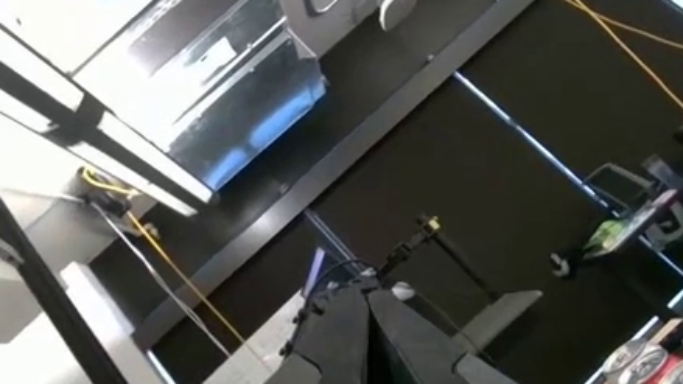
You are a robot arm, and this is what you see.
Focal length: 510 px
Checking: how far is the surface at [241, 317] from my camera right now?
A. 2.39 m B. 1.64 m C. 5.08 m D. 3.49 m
D
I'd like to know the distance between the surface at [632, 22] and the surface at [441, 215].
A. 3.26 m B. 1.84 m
B
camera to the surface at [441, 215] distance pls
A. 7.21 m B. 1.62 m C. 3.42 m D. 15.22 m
C
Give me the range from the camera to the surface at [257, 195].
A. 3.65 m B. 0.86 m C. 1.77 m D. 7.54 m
A
